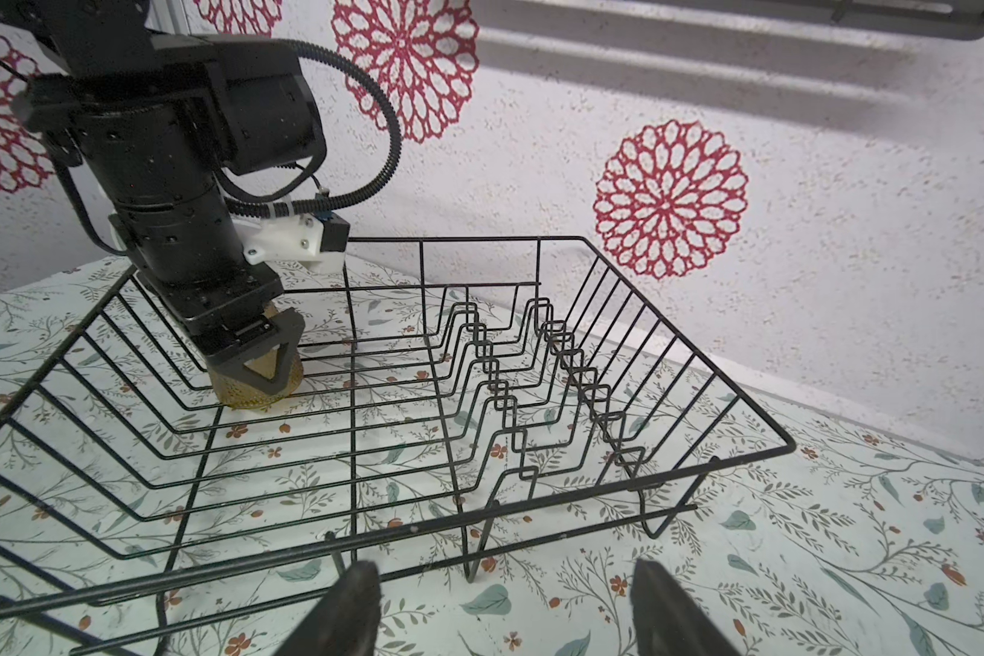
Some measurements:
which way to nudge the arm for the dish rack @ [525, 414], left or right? Right.
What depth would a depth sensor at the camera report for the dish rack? Around 42.4 cm.
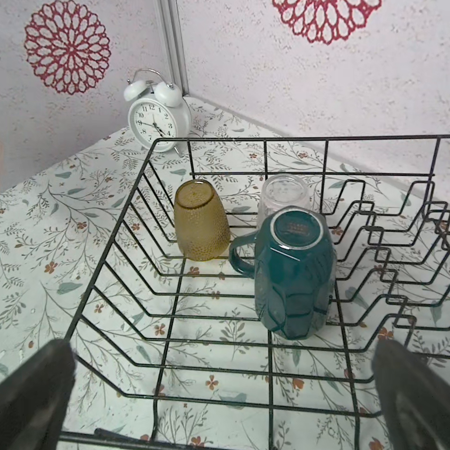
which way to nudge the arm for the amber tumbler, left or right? Left.
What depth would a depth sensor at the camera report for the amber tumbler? Around 38.3 cm.
